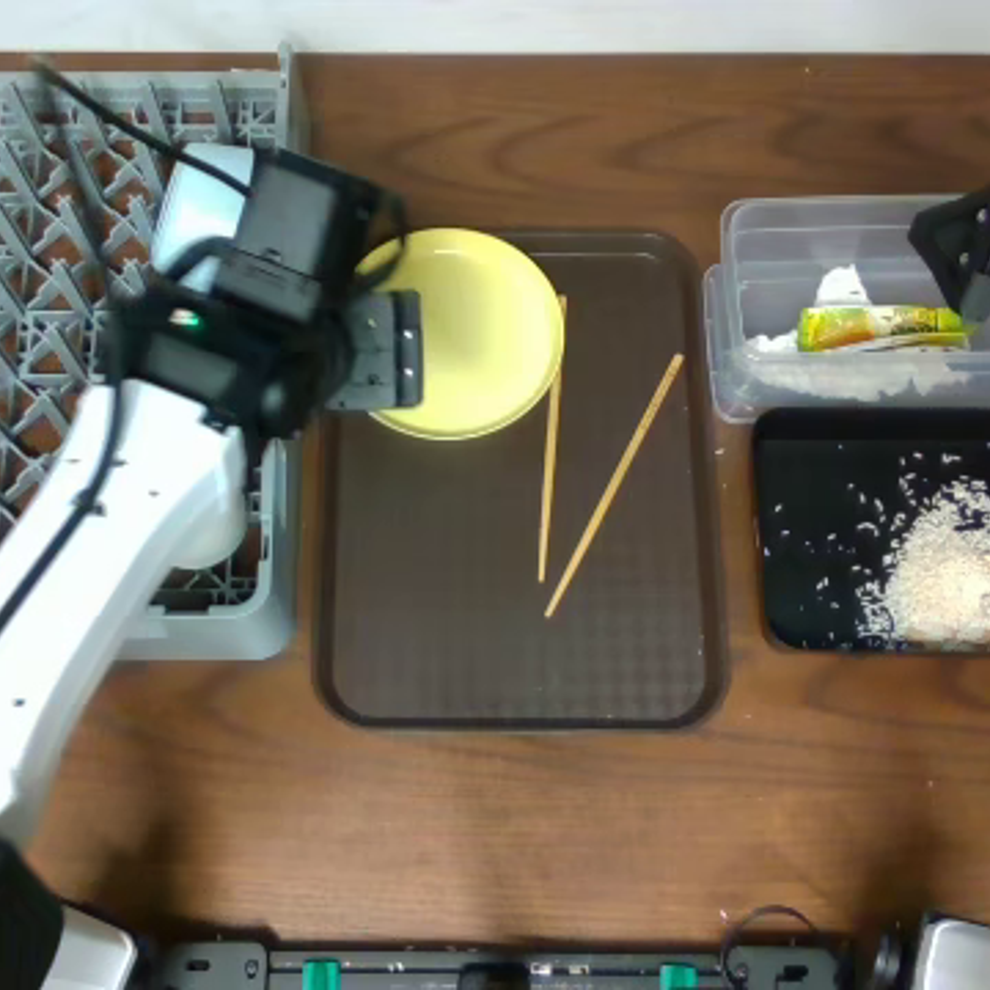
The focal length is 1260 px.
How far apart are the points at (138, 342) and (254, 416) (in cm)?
5.6
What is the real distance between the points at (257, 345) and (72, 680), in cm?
15.3
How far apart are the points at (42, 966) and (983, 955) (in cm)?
44.4
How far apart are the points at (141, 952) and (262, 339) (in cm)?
37.3
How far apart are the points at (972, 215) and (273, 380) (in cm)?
35.5
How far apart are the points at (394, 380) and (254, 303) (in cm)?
13.7
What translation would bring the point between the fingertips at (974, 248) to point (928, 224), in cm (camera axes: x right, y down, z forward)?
-4.0, -0.6, -3.6
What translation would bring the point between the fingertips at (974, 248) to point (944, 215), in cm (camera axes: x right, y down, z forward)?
-3.6, -0.7, -4.7
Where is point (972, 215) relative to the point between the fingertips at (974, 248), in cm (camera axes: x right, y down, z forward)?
-2.8, -0.4, -6.0
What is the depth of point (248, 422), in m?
0.519
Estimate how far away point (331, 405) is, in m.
0.694
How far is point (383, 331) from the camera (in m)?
0.681
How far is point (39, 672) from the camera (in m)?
0.439
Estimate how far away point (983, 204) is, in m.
0.597
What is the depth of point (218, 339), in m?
0.514
